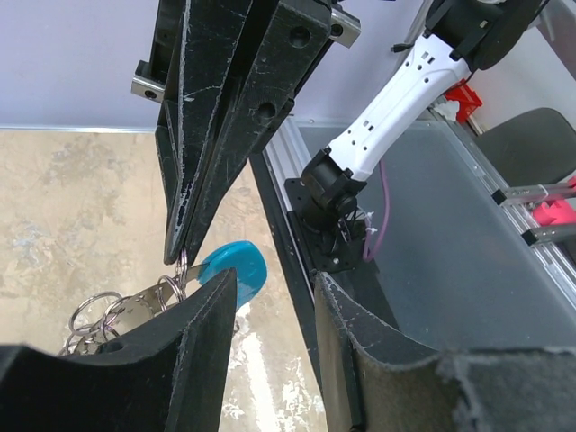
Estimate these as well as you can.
The estimated depth of the spot at pixel (202, 124) from the camera is 0.142 m.
From the camera's viewpoint, the farther of the spot at pixel (9, 151) and the spot at pixel (473, 48) is the spot at pixel (9, 151).
Of the spot at pixel (343, 36) and the spot at pixel (314, 177), the more remote from the camera is the spot at pixel (314, 177).
